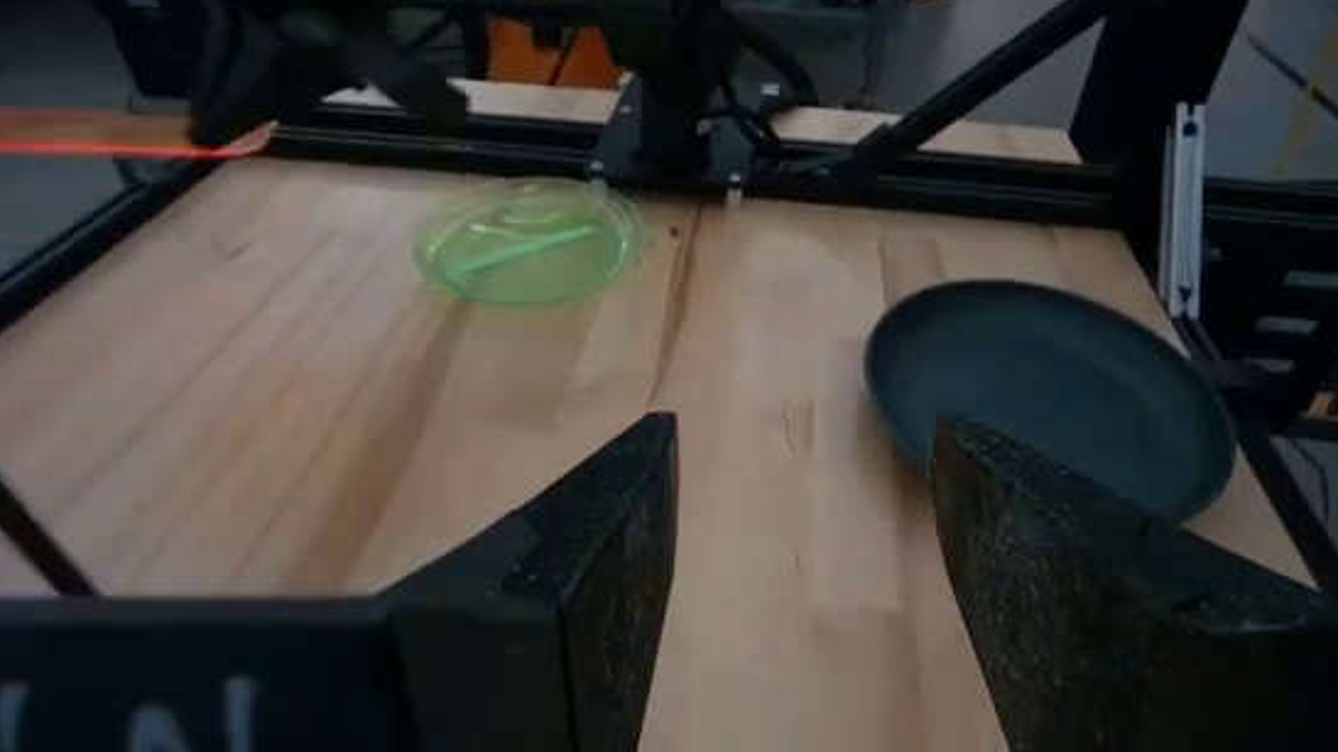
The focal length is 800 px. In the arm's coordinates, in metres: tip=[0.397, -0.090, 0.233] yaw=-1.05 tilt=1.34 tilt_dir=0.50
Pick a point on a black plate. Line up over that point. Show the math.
Black plate: at (998, 351)
Going straight down, the gripper lands: below the image
Gap right in the image: about 0.161 m
Gap up in the image: about 0.320 m
Image right, in the arm's axes = (cos(yaw), sin(yaw)) = (cos(-1.05), sin(-1.05)) = (0.498, -0.867)
Image up, in the arm's axes = (-sin(yaw), cos(yaw)) = (0.867, 0.498)
Move = gap right * image right + gap up * image up = 0.161 * (0.498, -0.867) + 0.320 * (0.867, 0.498) = (0.358, 0.020) m
Goal = tip + move = (0.397, -0.090) + (0.358, 0.020) = (0.755, -0.070) m
Length of the move = sqrt(0.358^2 + 0.020^2) = 0.359 m
Lined up before moving (within 0.02 m)? 0.359 >= 0.02, so no
